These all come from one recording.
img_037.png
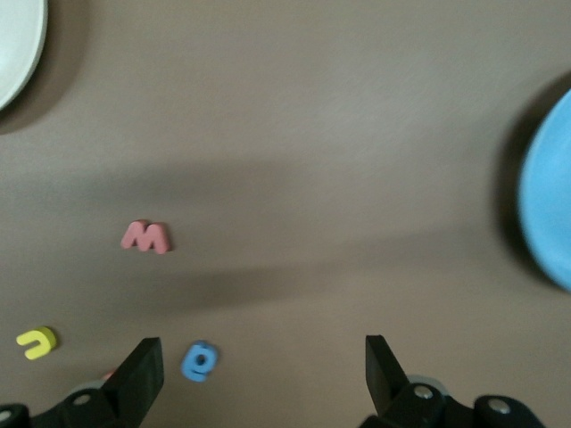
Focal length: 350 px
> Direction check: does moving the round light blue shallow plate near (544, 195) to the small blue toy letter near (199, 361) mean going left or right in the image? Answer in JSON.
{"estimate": "left"}
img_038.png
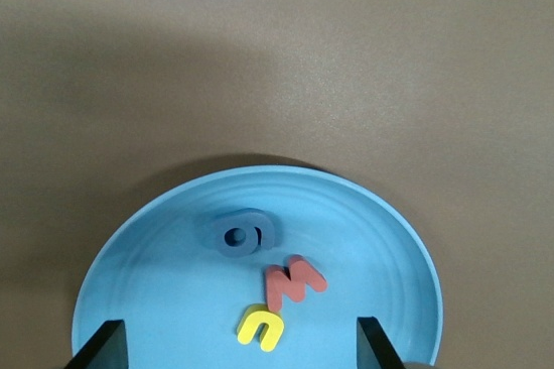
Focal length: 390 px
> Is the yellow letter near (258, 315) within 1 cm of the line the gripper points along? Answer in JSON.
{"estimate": false}
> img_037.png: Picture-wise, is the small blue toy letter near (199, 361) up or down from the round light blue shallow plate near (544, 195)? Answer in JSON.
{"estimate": "down"}
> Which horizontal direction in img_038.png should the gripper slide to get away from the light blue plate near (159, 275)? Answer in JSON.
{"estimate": "right"}
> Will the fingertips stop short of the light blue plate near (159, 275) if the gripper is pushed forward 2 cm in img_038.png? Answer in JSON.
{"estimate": true}
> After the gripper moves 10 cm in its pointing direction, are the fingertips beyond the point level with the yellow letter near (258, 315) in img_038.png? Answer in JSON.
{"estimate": true}
